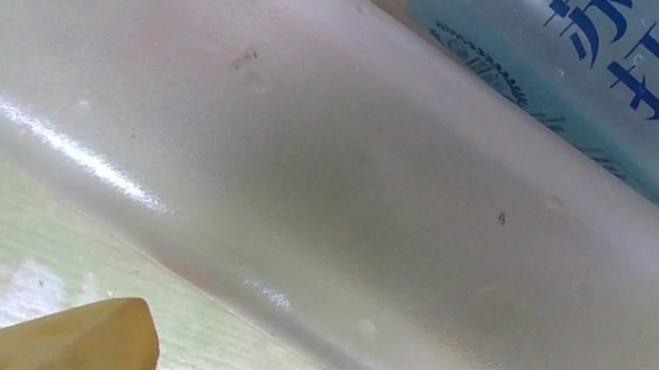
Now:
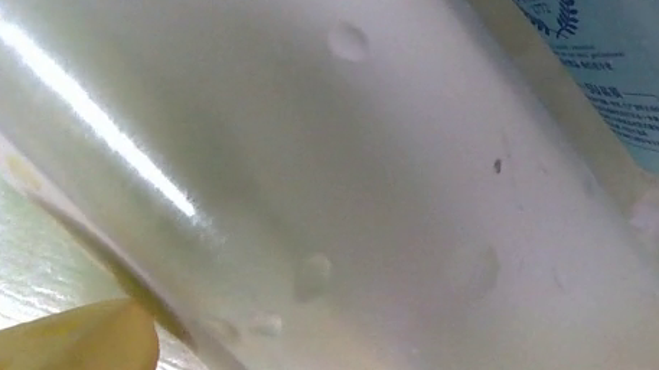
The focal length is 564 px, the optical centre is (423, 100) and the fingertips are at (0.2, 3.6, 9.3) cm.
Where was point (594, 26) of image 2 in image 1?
[536, 98]
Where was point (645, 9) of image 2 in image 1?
[561, 83]
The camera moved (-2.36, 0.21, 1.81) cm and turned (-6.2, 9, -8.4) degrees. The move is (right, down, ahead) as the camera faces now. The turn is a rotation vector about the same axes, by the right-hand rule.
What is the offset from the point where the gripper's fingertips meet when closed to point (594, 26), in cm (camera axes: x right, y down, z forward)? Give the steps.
Same point in image 1: (536, 98)
Lens distortion: small
Without the rotation = (536, 98) rotated by (6.2, -9, 8.4) degrees = (450, 47)
Shift in x = 450 − 594 = -144 px
Pixels from centre = 450 − 423 = 27 px
Depth = (focal length × move right − pixels from centre × move ahead) / shift = (564 × (-2.36) − 27 × 1.81) / (-144) = (-1331.04 − 48.87) / (-144) = -1379.91 / (-144) = 9.6 cm
Right of the camera = (x − centre x) × depth / focal length = (594 − 423) × 9.6 / 564 = 2.9 cm
Down from the camera = (y − centre y) × depth / focal length = (26 − 100) × 9.6 / 564 = -1.3 cm
Offset = (right, down, depth) − fingertips = (2.9, -1.3, 9.6) − (0.2, 3.6, 9.3) = (2.7, -4.9, 0.3) cm
Between the fingers? no
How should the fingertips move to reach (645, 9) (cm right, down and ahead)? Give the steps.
Same point in image 1: (561, 83)
Lens distortion: small
Without the rotation = (561, 83) rotated by (6.2, -9, 8.4) degrees = (476, 36)
Shift in x = 476 − 645 = -169 px
Pixels from centre = 476 − 423 = 53 px
Depth = (focal length × move right − pixels from centre × move ahead) / shift = (564 × (-2.36) − 53 × 1.81) / (-169) = (-1331.04 − 95.93) / (-169) = -1426.97 / (-169) = 8.4 cm
Right of the camera = (x − centre x) × depth / focal length = (645 − 423) × 8.4 / 564 = 3.3 cm
Down from the camera = (y − centre y) × depth / focal length = (9 − 100) × 8.4 / 564 = -1.4 cm
Offset = (right, down, depth) − fingertips = (3.3, -1.4, 8.4) − (0.2, 3.6, 9.3) = (3.1, -5.0, -0.9) cm
Between the fingers? no
